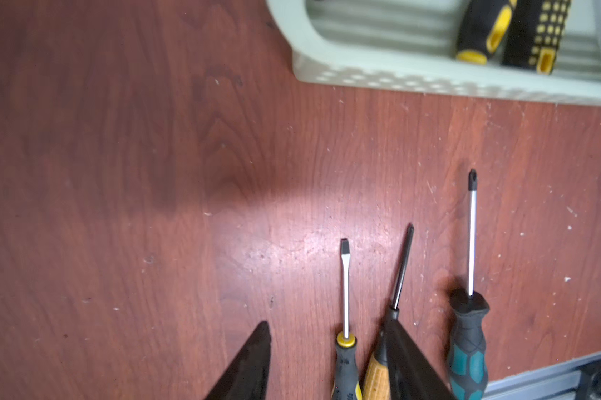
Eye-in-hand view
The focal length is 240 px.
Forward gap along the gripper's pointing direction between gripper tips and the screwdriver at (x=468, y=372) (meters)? 0.054 m
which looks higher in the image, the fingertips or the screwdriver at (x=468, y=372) the fingertips
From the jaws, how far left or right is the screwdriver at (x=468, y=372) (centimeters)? 11.6 cm right
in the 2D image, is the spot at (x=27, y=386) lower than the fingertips yes
